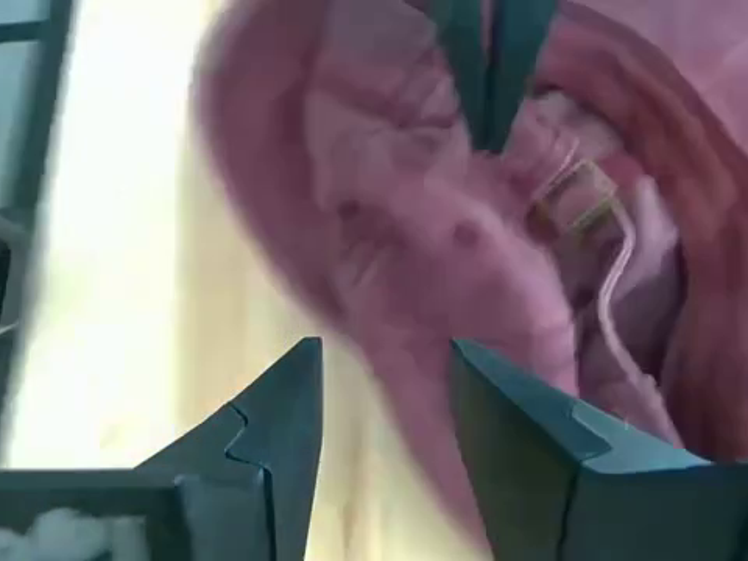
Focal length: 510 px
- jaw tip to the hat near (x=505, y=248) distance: 56 mm
